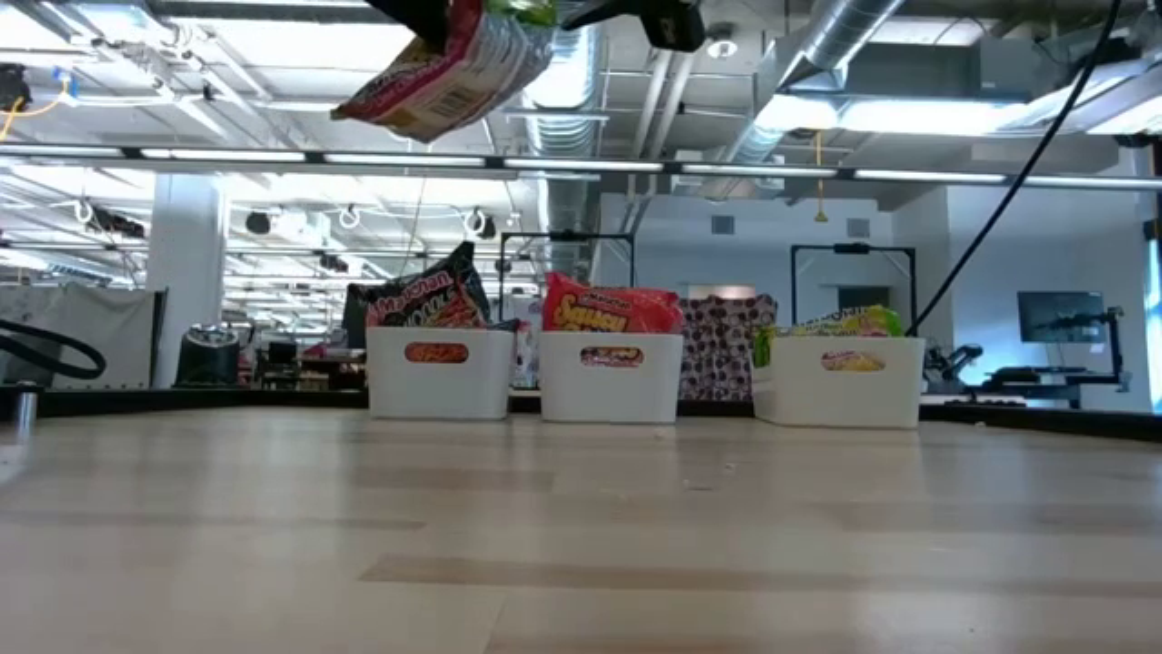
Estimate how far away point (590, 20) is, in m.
0.42
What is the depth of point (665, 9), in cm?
43.0
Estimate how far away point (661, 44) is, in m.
0.48
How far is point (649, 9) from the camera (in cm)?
42.7
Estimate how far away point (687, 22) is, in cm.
44.2
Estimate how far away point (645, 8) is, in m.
0.43
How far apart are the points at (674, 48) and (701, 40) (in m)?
0.02
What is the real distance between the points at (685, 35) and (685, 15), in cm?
1.4
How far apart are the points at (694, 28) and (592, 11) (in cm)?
8.3
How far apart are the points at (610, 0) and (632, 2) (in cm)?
1.6
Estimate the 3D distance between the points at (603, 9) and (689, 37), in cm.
7.3
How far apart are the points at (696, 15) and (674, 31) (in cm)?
3.0
